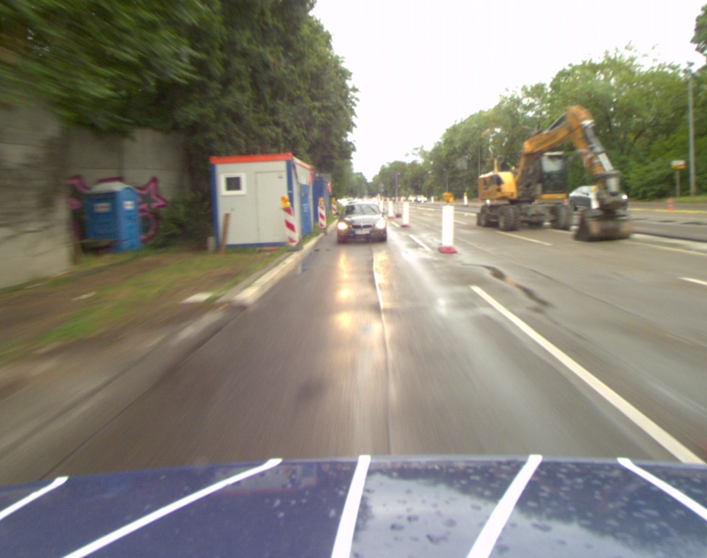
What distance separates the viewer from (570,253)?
12.9 metres

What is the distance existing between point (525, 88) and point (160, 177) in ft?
205

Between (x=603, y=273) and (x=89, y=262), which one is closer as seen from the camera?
(x=603, y=273)

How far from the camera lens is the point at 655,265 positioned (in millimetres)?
10647

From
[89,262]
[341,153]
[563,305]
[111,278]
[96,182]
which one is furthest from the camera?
[341,153]

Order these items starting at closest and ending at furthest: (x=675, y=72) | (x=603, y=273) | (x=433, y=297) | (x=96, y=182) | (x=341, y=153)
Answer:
(x=433, y=297) < (x=603, y=273) < (x=96, y=182) < (x=675, y=72) < (x=341, y=153)

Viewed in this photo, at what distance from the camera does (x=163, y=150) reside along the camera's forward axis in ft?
59.7

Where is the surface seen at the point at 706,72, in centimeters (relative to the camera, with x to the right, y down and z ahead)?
(2988, -1738, 3981)

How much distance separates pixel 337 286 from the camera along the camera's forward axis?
9.80 m

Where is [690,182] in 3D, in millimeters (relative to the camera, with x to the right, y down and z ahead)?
(26057, -7423, 37616)

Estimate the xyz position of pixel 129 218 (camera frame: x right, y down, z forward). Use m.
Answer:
(-6.96, -1.94, 15.86)

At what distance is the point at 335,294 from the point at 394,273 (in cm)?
258

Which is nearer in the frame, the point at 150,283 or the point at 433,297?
the point at 433,297

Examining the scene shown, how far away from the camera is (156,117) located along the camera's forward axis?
18012 millimetres

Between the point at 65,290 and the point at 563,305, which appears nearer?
the point at 563,305

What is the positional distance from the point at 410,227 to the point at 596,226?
40.5 ft

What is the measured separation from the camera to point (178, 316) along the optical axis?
24.8 feet

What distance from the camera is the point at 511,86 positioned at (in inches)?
2960

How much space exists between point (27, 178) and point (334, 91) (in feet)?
137

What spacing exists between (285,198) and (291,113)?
10.9 m

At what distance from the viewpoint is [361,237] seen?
17.6 meters

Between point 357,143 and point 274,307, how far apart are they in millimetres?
53722

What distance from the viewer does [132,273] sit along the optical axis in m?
12.0
